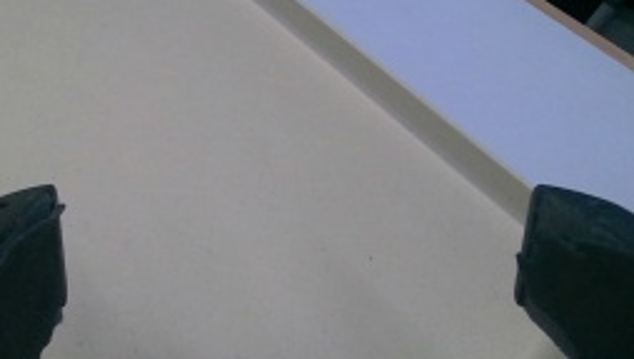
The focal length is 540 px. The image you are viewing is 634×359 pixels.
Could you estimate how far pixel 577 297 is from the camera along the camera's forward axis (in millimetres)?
86

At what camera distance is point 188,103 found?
197mm

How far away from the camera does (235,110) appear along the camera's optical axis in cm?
20.4

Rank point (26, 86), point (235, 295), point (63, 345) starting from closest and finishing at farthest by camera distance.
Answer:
point (63, 345) → point (235, 295) → point (26, 86)

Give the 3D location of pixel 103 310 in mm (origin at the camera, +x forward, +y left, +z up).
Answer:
(132, 54, -33)

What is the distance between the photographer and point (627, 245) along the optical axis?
0.078 meters

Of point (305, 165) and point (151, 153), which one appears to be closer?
point (151, 153)

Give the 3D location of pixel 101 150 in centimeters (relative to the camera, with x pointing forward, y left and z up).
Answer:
(16.6, 6.9, 0.9)

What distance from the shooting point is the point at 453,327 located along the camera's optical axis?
0.173 meters

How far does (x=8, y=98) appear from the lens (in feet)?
0.539

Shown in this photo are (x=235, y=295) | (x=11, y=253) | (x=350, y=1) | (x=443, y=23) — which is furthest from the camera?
(x=443, y=23)

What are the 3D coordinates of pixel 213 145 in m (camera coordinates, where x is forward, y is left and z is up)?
(0.187, 0.036, 0.012)

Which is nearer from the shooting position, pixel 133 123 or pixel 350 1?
pixel 133 123

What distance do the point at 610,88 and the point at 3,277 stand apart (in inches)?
14.59

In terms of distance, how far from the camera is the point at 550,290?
0.092 metres

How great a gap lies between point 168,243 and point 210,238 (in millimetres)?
13

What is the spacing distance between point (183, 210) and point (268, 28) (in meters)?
0.121

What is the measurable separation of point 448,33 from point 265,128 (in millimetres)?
171

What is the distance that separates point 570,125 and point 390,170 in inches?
5.49

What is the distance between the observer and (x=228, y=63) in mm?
223

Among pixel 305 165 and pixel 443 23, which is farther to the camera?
pixel 443 23

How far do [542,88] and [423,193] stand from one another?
15.2cm

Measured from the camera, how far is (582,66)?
1.203ft
